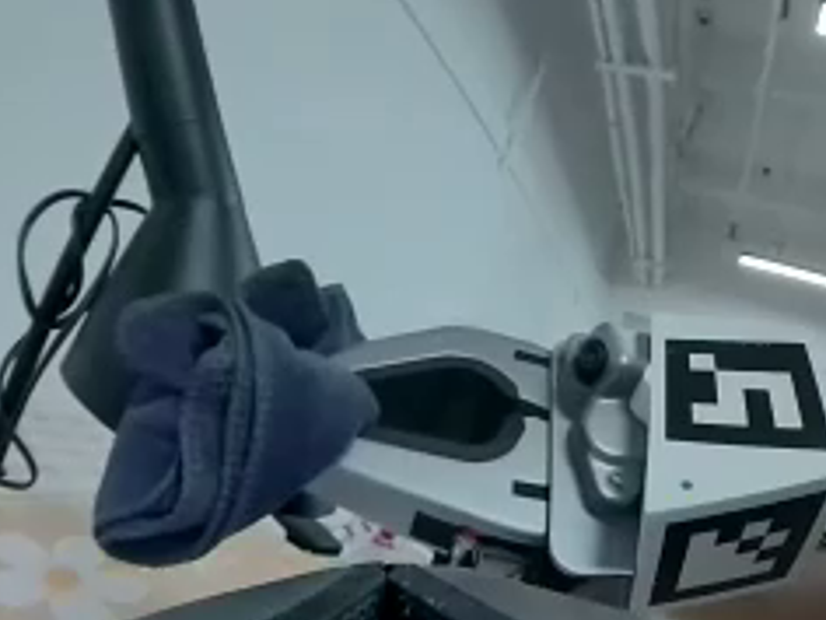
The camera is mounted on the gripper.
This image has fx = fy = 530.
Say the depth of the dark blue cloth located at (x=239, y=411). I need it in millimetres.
152
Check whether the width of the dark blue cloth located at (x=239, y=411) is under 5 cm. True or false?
False
